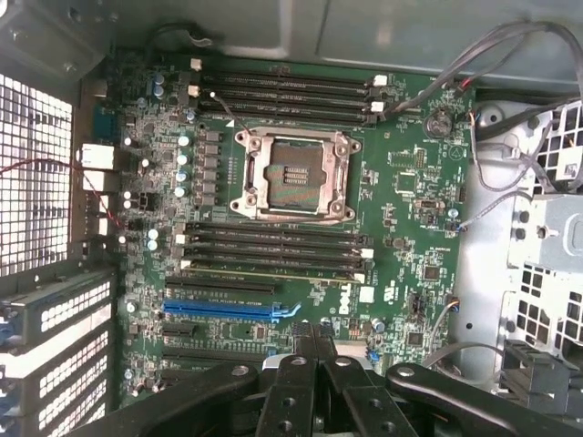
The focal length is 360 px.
**If you stretched a string from the empty processor socket seen at (293, 174) straight to the spot at pixel (332, 255), how long would it be? Answer in cm.**
Roughly 7.4 cm in a straight line.

**Report the point-to-point distance between the blue connector seen at (229, 310) and the spot at pixel (348, 162). Answer in cm.**
Around 15.6 cm.

**Quick one: depth of the empty processor socket seen at (293, 174)? Answer in cm.**
29.5 cm, roughly.

**Say the depth of the blue connector seen at (229, 310). Answer in cm.**
About 29.6 cm.

